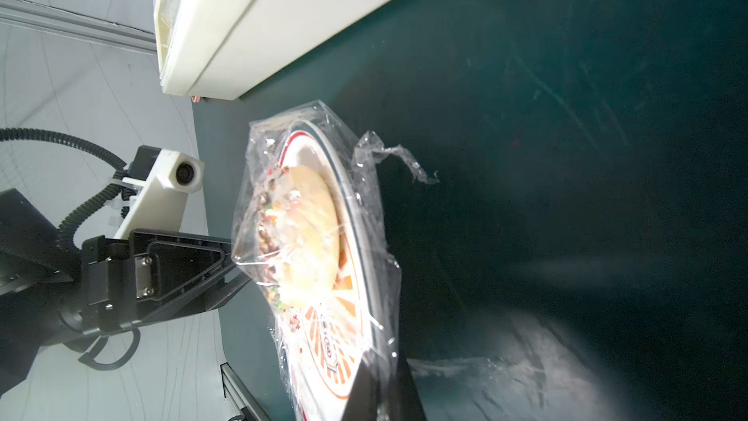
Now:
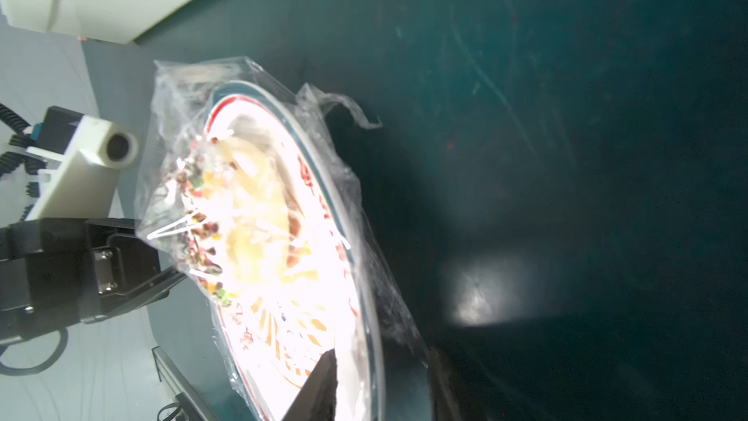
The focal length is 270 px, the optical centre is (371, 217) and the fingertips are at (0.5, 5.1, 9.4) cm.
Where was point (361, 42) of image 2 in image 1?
[437, 73]
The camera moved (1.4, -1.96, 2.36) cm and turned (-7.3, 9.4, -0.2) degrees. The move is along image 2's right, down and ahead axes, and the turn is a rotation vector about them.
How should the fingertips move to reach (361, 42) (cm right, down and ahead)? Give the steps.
In image 1: (437, 73)
Lens distortion: small
With the camera's turn undone = (437, 73) rotated by (7.3, -9.4, 0.2) degrees = (395, 30)
Parallax in x = 395 - 361 = 34 px
Pixels from centre = 395 - 371 = 24 px
Depth = (focal length * move right - pixels from centre * move ahead) / parallax = (270 * 1.4 - 24 * 2.36) / 34 = (378 - 56.64) / 34 = 321.36 / 34 = 9.5 cm
Right of the camera ~ -0.3 cm
Down from the camera ~ -5.7 cm
Offset = (right, down, depth) - fingertips = (-0.3, -5.7, 9.5) - (0.5, 5.1, 9.4) = (-0.8, -10.8, 0.1) cm
Is that point where the fingertips would close? no
